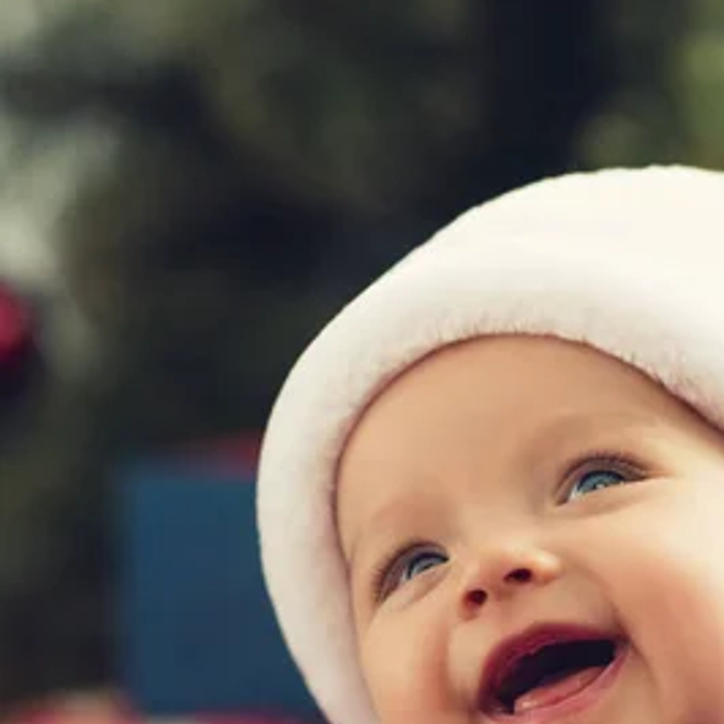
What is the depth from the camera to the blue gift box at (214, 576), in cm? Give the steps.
Opposite edges: (157, 460), (226, 717)
Actual size across the line of sight ≈ 10.0 cm
Size in pixels = √((226 − 157)² + (717 − 460)²) = 266 px
Focal length ≈ 3420 px
Distance from the camera = focal length × actual size ÷ size in pixels = 3420 × 10.0 ÷ 266 = 128.6 cm
